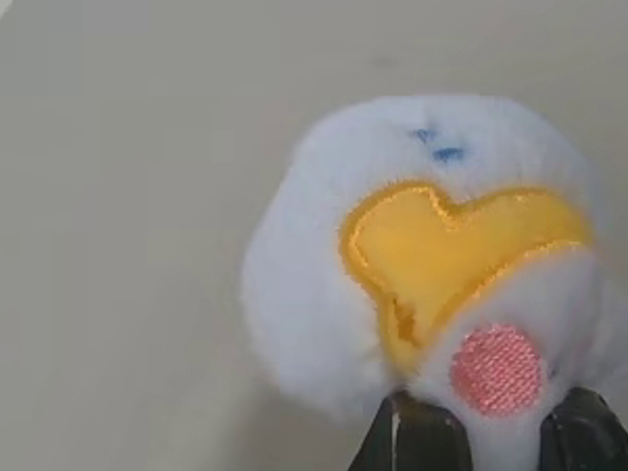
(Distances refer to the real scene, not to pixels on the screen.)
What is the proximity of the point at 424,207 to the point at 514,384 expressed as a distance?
0.024 m

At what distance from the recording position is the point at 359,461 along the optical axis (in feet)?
0.253

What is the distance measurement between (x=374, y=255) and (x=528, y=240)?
0.018m

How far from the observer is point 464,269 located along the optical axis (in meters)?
0.089

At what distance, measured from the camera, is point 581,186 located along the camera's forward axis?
0.334ft

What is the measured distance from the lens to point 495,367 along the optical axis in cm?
8.2

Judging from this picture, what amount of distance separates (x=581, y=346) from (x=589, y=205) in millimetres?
21

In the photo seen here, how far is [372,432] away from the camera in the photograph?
8.1 centimetres

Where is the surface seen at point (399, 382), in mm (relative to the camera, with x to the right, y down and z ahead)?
(9, 16, 89)

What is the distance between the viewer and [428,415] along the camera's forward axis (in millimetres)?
81

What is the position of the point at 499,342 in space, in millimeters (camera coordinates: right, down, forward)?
(19, 11, 84)

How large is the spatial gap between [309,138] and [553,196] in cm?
3.2

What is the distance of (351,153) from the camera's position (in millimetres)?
104

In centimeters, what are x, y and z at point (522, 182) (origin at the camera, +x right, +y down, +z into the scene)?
(2.4, -0.6, 9.6)

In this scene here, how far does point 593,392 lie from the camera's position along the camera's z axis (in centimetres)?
8.6

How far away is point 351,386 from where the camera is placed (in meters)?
0.095
